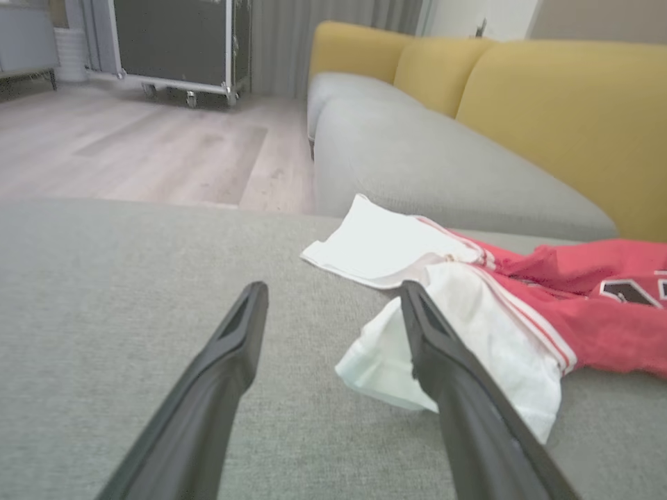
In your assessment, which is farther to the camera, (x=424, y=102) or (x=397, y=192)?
(x=424, y=102)

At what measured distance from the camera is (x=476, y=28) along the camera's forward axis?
6.726 feet

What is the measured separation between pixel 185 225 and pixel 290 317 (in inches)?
6.41

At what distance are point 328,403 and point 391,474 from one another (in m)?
0.043

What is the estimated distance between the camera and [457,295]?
17.9cm

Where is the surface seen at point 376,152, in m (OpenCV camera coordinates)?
(0.091, -0.207, 0.731)

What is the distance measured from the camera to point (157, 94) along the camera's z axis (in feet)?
8.336

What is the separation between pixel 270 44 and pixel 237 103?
0.860 meters

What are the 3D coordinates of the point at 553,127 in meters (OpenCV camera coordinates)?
(0.604, -0.337, 0.933)

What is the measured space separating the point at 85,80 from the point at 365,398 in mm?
3398

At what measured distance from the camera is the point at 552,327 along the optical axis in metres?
0.192

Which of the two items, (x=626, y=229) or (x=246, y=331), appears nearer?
(x=246, y=331)

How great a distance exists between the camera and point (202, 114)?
7.290 feet

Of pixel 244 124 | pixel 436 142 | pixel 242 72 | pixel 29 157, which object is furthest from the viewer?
pixel 242 72

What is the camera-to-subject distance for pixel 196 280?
0.240m

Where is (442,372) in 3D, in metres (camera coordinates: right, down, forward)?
(0.025, 0.028, 0.076)

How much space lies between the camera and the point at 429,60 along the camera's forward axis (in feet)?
6.126

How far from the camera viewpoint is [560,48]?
1.004 meters

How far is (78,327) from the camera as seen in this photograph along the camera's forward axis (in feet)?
0.618

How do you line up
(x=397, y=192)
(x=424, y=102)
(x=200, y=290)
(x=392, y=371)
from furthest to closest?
1. (x=424, y=102)
2. (x=397, y=192)
3. (x=200, y=290)
4. (x=392, y=371)

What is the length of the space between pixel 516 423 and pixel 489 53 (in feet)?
5.397

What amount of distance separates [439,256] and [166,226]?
24.0cm

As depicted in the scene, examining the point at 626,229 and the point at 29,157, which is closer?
the point at 626,229
